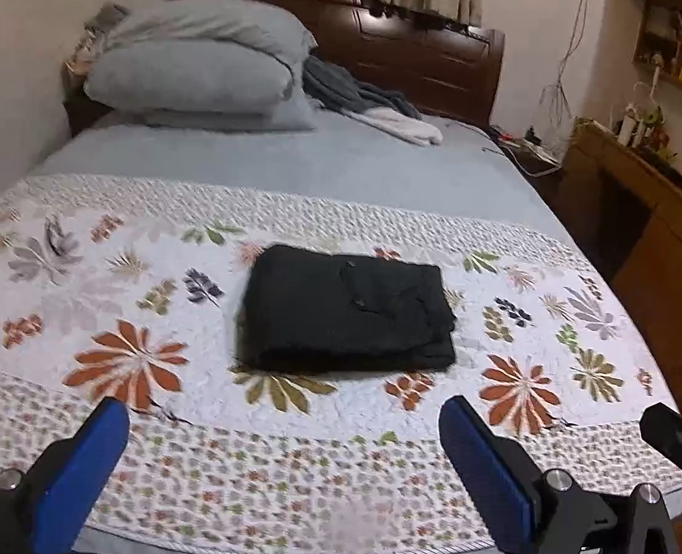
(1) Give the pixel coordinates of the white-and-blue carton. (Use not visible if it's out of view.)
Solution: not visible
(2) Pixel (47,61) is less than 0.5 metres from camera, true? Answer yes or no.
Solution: No
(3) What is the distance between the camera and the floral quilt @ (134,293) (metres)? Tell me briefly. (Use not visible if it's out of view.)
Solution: Maybe 0.567 metres.
